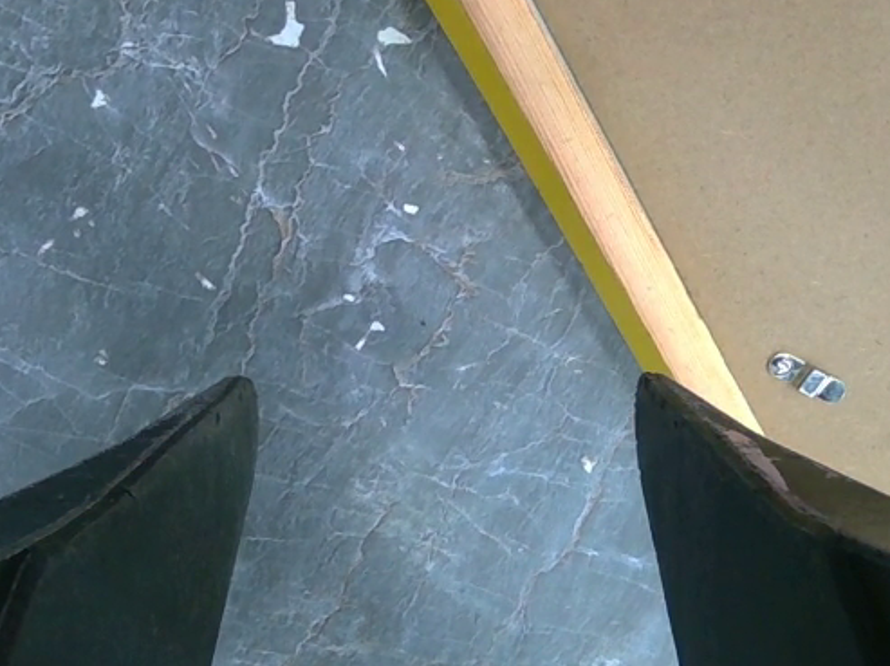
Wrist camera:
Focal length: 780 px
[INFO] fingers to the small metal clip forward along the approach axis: 50 mm
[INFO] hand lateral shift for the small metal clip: 103 mm right
